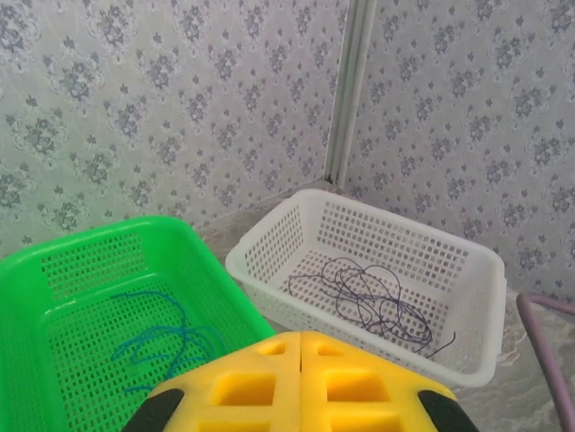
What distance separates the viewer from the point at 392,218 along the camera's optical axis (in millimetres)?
612

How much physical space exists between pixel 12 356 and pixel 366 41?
30.95 inches

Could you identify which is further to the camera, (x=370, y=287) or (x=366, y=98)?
(x=366, y=98)

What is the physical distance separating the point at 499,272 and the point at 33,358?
620mm

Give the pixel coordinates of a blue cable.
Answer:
(184, 332)

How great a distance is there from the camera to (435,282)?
60.8 centimetres

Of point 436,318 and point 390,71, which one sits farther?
point 390,71

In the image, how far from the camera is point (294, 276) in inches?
24.55

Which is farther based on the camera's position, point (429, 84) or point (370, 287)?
point (429, 84)

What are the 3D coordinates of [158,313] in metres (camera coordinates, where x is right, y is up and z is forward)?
(-0.187, -0.142, 0.541)

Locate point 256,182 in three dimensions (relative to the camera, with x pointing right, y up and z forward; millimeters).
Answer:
(-66, 73, 806)

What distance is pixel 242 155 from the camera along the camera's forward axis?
0.743 metres

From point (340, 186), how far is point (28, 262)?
68.7 centimetres

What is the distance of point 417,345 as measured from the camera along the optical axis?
1.727 ft

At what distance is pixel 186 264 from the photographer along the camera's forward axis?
0.558 m

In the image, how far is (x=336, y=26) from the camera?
2.459ft

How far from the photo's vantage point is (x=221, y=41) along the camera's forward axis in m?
0.597

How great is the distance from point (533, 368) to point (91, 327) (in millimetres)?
622

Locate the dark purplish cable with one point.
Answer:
(370, 303)
